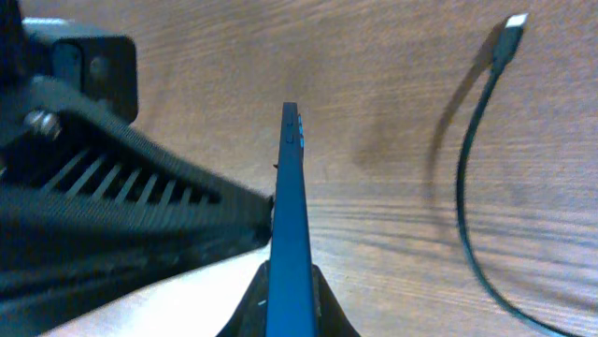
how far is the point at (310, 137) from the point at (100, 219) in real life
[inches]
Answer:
about 7.0 in
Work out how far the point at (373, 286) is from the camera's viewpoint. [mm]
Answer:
about 209 mm
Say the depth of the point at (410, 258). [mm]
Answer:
about 196 mm
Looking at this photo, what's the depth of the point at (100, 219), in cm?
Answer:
about 6.2 cm
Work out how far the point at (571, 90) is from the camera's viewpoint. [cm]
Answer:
about 15.3 cm
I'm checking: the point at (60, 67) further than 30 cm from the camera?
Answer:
no
